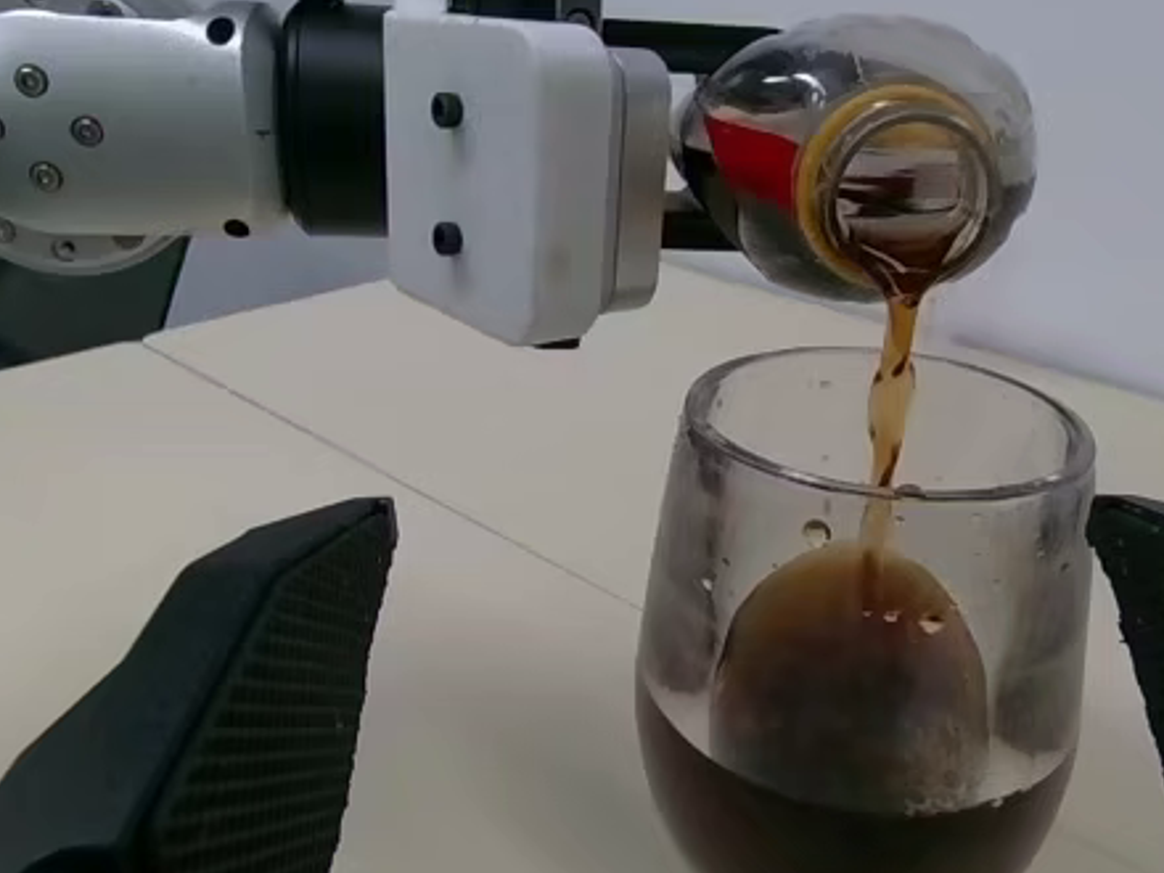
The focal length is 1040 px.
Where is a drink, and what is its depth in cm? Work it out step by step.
Position in the image: (847, 845)
Endpoints: (660, 807), (1022, 872)
Apparent size = √((1022 − 660)² + (872 − 807)²) = 368 px
Actual size ≈ 5.8 cm
Depth = focal length × actual size / apparent size = 1040 × 5.8 / 368 = 16.4 cm
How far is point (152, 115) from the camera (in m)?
0.187
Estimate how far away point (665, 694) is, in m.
0.167
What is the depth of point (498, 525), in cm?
45.3
